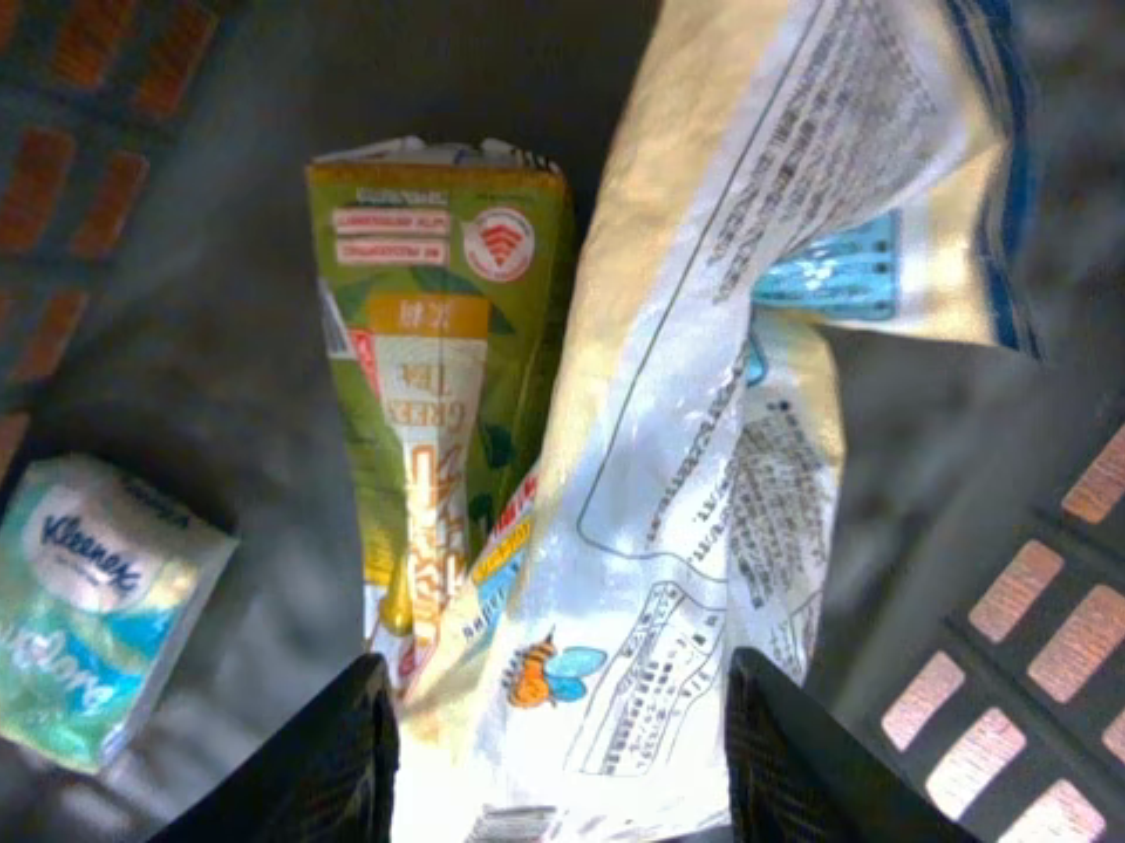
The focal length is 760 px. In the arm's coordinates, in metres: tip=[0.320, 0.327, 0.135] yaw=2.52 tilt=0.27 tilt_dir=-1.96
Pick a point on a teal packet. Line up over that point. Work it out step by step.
Teal packet: at (106, 560)
Where the gripper would land: (587, 468)
Gap right in the image: about -0.119 m
Gap up in the image: about -0.020 m
Image right, in the arm's axes = (cos(yaw), sin(yaw)) = (cos(2.52), sin(2.52)) = (-0.813, 0.582)
Image up, in the arm's axes = (-sin(yaw), cos(yaw)) = (-0.582, -0.813)
Move = gap right * image right + gap up * image up = -0.119 * (-0.813, 0.582) + (-0.020) * (-0.582, -0.813) = (0.108, -0.053) m
Target = tip + move = (0.320, 0.327) + (0.108, -0.053) = (0.428, 0.274) m
Length of the move = sqrt(0.108^2 + (-0.053)^2) = 0.120 m
Lined up to begin with (within 0.02 m)? 0.120 >= 0.02, so no
